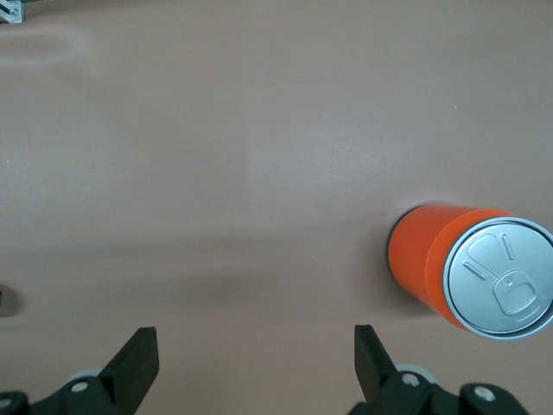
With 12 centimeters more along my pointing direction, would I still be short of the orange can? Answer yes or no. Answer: Yes
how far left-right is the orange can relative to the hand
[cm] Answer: 27.2 centimeters to the right
